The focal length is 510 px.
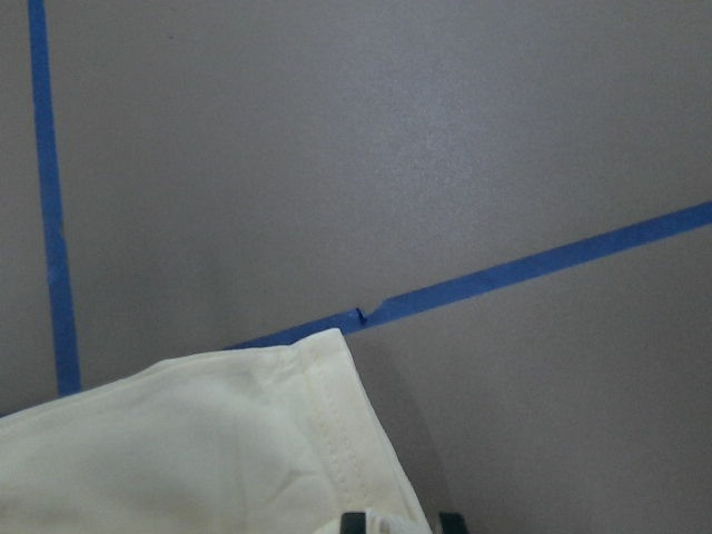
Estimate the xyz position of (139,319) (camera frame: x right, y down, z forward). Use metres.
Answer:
(-0.096, 0.024, 0.227)

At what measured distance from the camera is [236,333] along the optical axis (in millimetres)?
222

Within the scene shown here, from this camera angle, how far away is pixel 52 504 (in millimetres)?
184

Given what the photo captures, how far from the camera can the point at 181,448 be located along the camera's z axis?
187mm

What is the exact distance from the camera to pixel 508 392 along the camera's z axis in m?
0.207

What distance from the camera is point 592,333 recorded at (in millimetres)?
213

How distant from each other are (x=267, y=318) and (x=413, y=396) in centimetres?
7.0

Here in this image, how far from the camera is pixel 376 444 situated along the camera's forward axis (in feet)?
0.611

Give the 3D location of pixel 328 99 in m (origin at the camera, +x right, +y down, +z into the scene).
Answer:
(-0.015, -0.085, 0.265)

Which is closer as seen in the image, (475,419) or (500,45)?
(475,419)

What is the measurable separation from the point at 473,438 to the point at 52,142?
250mm

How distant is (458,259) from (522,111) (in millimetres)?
86

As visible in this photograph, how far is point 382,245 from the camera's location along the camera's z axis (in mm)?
233

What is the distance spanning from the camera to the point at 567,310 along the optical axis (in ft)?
0.711

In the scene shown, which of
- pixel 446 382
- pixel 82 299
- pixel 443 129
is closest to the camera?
pixel 446 382

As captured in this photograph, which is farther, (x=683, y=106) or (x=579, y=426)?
(x=683, y=106)

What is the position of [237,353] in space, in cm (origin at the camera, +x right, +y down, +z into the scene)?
(-4.8, 3.5, 20.5)

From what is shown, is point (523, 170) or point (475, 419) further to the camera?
point (523, 170)

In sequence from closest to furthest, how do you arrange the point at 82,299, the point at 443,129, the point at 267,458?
the point at 267,458 < the point at 82,299 < the point at 443,129

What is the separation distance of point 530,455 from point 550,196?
0.114m

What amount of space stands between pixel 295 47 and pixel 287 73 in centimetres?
1.8

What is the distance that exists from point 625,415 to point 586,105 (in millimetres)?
147

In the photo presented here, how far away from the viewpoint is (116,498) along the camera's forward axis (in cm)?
18.3
